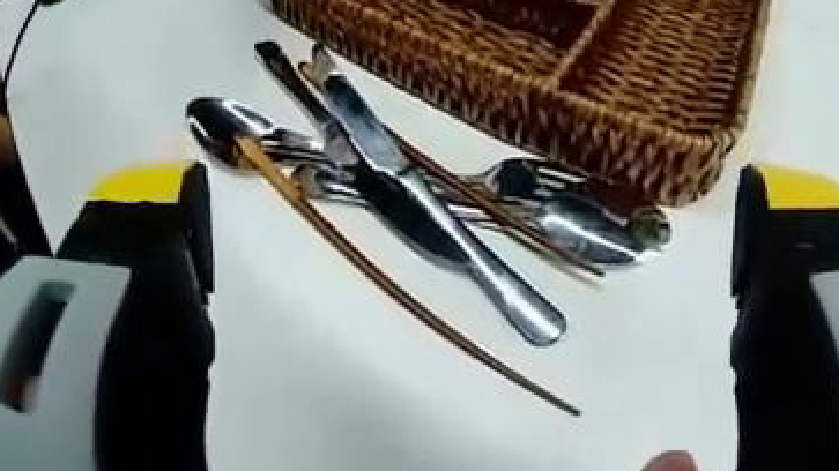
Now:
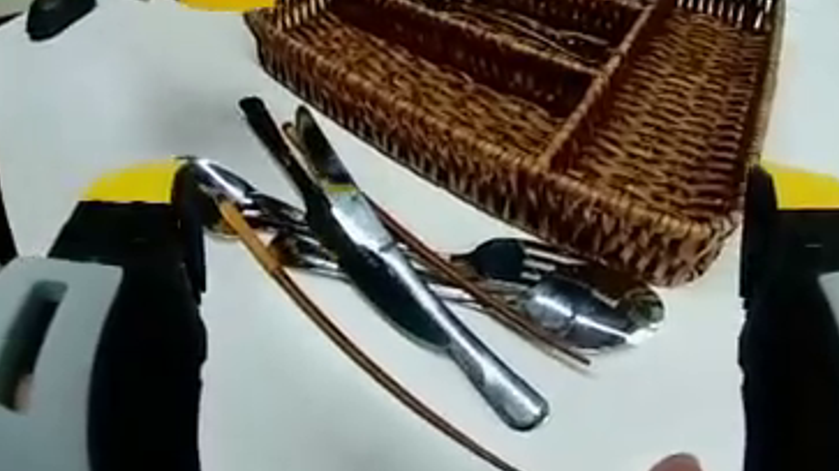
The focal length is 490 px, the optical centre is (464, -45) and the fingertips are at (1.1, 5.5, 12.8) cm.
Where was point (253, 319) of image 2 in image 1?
[279, 251]
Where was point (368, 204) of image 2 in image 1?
[386, 132]
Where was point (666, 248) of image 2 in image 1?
[671, 163]
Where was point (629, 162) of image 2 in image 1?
[631, 91]
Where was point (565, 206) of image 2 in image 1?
[574, 127]
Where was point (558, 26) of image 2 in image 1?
out of view
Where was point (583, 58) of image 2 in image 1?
out of view
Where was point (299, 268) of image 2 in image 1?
[321, 198]
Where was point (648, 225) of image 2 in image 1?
[653, 138]
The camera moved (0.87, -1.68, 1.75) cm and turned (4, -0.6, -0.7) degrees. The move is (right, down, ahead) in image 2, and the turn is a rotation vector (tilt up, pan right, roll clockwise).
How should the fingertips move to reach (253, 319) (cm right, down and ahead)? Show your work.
Match in image 1: (279, 251)
Lens distortion: too large to triangulate
Depth by eye ≈ 16.6 cm
Right of the camera ≈ -10.0 cm
Down from the camera ≈ 17.2 cm
From the fingertips = (right, down, depth) - fingertips = (-10.0, 17.2, 16.6) - (1.1, 5.5, 12.8) = (-11.1, 11.7, 3.8) cm
Between the fingers? no
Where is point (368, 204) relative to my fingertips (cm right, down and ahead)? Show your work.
Match in image 1: (386, 132)
Lens distortion: too large to triangulate
Depth by eye ≈ 23.3 cm
Right of the camera ≈ -5.1 cm
Down from the camera ≈ 13.3 cm
From the fingertips = (right, down, depth) - fingertips = (-5.1, 13.3, 23.3) - (1.1, 5.5, 12.8) = (-6.2, 7.8, 10.5) cm
Between the fingers? no
